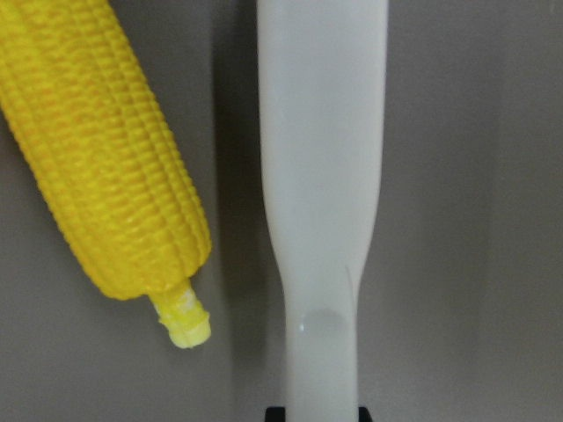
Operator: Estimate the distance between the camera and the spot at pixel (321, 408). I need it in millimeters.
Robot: 128 mm
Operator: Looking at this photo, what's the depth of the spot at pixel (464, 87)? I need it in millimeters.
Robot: 185 mm
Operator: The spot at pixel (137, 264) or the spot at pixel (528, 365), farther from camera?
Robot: the spot at pixel (528, 365)
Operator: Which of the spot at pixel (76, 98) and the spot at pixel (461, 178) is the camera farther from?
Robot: the spot at pixel (461, 178)
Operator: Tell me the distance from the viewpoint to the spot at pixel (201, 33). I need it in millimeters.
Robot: 175 mm
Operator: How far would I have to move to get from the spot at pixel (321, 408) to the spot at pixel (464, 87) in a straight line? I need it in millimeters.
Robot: 149 mm
